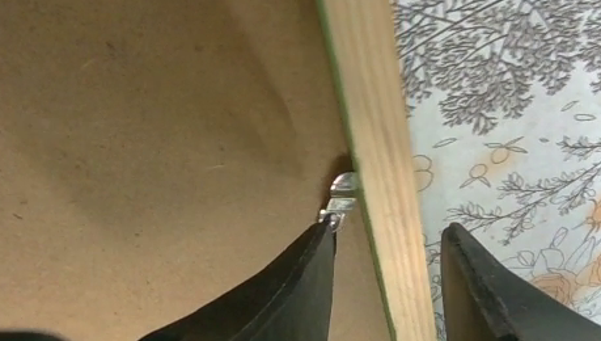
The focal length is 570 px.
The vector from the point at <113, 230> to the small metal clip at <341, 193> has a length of 6.1 centimetres.
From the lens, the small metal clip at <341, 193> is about 16.5 centimetres away.
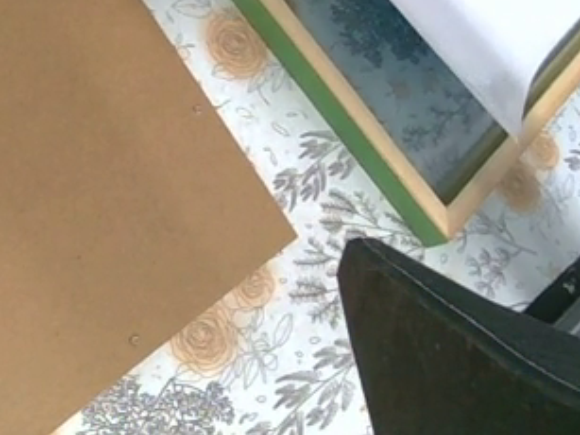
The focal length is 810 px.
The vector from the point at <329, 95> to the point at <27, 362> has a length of 23.6 centimetres.
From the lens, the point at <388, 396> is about 13.2 centimetres away.
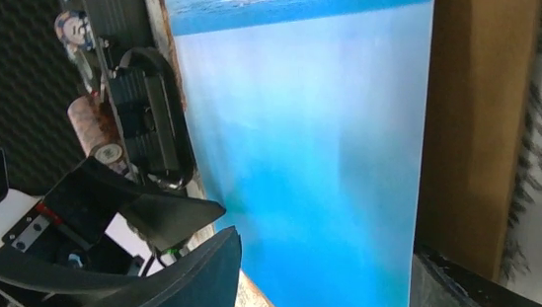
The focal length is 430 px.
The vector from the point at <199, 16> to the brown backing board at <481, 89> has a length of 22.2 centimetres.
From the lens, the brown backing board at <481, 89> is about 11.1 centimetres away.
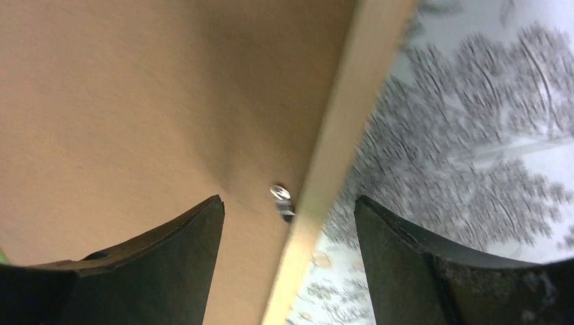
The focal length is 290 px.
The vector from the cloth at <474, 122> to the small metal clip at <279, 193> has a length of 9.4 centimetres.
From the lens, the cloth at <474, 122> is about 11.4 centimetres away.
